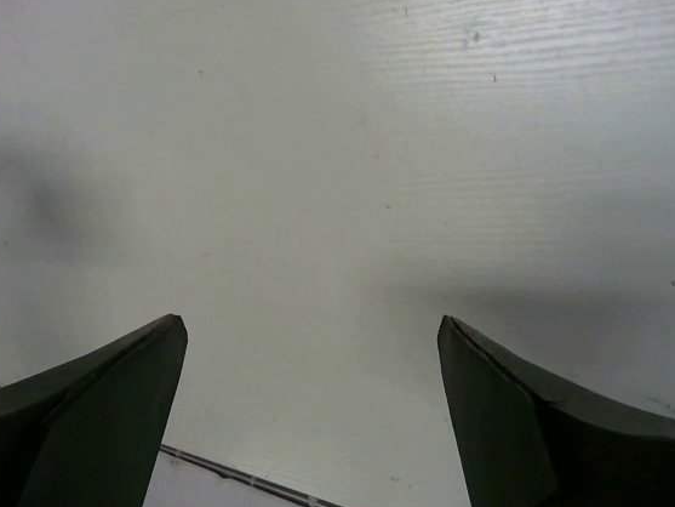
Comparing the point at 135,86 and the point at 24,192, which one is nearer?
the point at 135,86

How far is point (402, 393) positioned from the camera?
0.321m

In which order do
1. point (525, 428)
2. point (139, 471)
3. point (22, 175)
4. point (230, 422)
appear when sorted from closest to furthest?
point (525, 428), point (139, 471), point (230, 422), point (22, 175)

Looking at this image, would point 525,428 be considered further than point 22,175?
No

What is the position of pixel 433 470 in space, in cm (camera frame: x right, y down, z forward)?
(6.7, 15.1, 32.5)

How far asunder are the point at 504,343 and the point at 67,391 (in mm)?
245

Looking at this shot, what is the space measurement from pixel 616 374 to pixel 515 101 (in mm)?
154

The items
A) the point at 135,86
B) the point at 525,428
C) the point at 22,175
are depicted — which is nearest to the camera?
the point at 525,428

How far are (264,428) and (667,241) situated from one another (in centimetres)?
31.8

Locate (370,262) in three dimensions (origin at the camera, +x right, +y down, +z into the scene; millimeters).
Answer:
(21, 6, 307)

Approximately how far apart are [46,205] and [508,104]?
435mm

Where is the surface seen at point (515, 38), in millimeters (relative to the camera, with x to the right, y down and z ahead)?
(87, -105, 236)

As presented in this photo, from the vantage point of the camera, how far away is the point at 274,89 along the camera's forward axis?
0.307 metres

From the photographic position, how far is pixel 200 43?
12.81 inches

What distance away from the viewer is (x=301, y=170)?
31.4cm

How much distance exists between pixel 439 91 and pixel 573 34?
67 mm

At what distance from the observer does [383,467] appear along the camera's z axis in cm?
34.6

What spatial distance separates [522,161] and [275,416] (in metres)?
0.272

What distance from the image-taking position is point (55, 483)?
78 mm

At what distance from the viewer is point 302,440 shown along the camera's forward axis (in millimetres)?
379

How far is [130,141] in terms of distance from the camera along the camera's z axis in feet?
1.259

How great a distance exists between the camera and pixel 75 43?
385 mm

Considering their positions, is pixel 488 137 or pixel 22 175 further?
pixel 22 175
